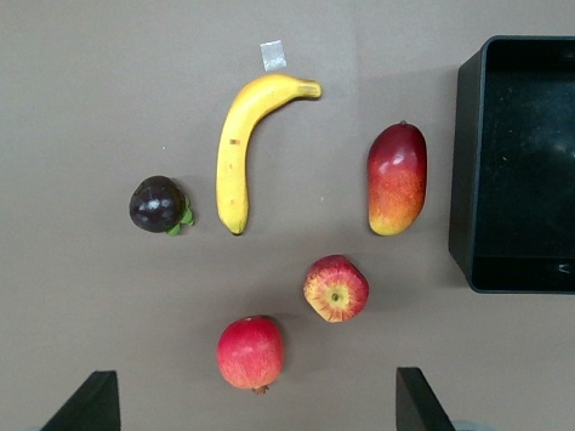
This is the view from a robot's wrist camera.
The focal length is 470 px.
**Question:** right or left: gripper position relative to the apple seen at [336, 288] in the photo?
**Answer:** left

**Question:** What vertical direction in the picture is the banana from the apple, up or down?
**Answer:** up

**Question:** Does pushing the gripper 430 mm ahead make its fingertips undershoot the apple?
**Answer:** nope

